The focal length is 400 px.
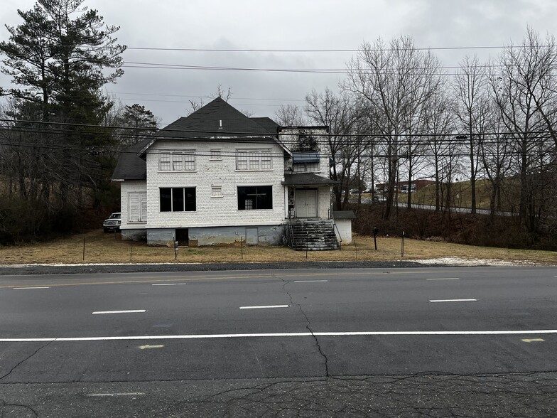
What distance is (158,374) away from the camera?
5004 millimetres

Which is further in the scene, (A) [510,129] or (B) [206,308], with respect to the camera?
(A) [510,129]

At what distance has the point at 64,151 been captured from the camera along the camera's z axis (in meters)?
32.0

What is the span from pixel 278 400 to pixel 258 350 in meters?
1.65

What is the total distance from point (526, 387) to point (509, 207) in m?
36.7

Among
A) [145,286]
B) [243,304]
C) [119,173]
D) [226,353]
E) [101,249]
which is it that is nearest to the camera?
[226,353]

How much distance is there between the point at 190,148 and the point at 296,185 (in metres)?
7.84

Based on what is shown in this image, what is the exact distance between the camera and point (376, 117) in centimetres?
3972

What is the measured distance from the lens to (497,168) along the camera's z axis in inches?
1373

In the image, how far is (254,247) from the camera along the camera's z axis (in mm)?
26828

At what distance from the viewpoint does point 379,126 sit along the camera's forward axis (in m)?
39.4

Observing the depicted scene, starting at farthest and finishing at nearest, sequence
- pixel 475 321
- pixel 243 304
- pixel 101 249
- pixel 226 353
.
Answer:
pixel 101 249 > pixel 243 304 > pixel 475 321 > pixel 226 353

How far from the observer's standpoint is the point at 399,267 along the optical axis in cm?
1764

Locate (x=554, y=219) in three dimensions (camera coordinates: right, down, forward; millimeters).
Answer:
(21223, 792, 30375)

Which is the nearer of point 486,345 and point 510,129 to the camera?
point 486,345

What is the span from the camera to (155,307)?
349 inches

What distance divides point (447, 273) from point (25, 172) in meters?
29.5

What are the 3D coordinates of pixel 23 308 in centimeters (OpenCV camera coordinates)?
(-567, 222, 879)

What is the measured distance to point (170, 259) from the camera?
20.5 m

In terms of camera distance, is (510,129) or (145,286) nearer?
(145,286)

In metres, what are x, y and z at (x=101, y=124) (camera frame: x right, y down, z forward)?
(-17.07, -8.21, 38.19)

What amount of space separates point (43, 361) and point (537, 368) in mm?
6655

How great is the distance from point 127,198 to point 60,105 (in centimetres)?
1078
